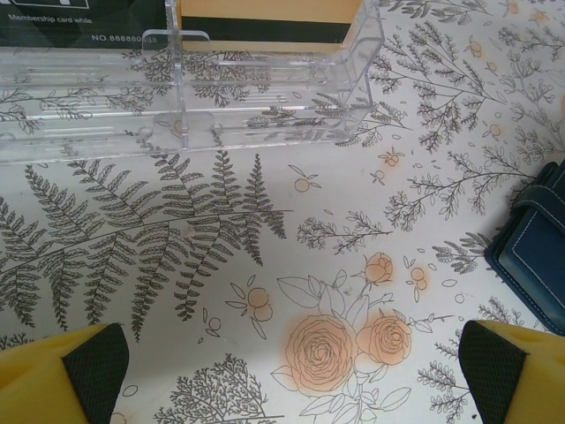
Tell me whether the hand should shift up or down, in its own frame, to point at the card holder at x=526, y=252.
down
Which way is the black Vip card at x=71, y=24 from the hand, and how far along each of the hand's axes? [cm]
left 9.2; up 8.1; forward 9.4
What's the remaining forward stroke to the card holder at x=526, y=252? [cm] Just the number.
10.8
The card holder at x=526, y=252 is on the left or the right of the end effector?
right
